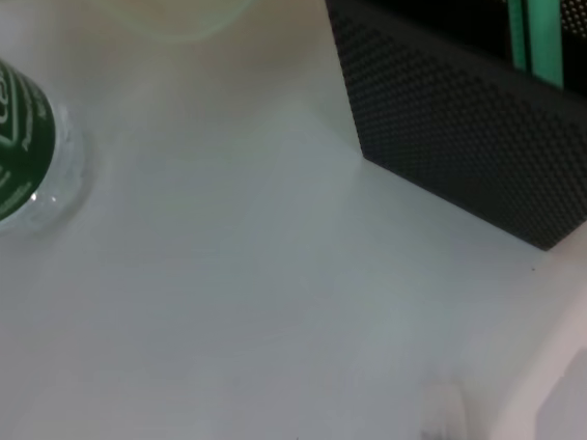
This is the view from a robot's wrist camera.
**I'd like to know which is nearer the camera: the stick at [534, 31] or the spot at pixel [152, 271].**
stick at [534, 31]

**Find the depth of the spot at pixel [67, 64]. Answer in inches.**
10.2

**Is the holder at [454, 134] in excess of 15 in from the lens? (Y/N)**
N

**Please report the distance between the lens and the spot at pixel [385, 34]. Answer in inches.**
5.0

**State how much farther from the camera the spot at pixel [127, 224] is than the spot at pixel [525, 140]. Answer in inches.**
4.0

